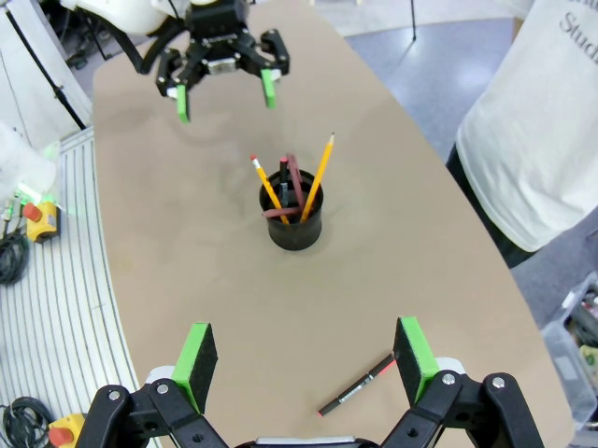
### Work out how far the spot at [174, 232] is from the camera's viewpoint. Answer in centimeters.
52.7 centimeters

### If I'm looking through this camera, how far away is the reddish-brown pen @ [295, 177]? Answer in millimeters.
442 millimeters

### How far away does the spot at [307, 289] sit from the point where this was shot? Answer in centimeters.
48.4 centimeters

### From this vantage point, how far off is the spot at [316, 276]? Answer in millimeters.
491 millimeters

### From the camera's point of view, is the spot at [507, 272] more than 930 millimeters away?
no

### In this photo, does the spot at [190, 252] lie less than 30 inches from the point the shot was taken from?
yes

